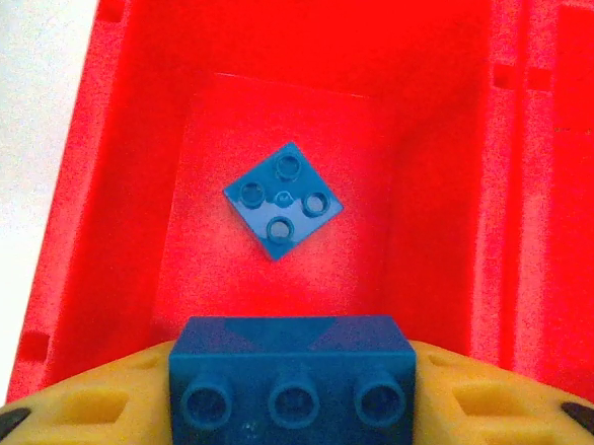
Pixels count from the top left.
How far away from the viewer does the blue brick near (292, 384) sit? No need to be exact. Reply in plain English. That's 7 cm.
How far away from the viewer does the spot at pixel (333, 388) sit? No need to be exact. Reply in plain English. That's 8 cm.
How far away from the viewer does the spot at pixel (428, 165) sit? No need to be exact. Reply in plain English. That's 15 cm.
